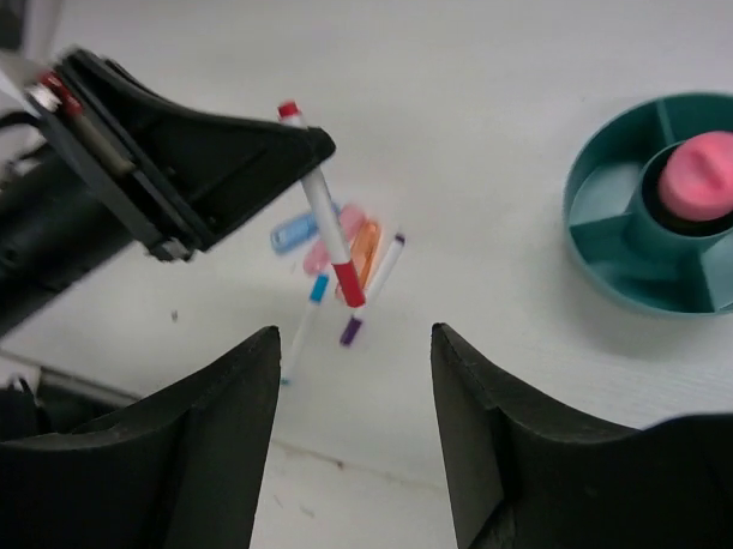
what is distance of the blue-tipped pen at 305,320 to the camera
It's about 503 mm away.
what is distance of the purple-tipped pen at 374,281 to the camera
It's about 478 mm away.
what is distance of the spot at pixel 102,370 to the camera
It's about 610 mm away.
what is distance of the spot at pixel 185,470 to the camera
It's about 73 mm away.
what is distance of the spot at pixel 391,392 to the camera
It's about 455 mm away.
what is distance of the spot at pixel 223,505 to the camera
It's about 91 mm away.
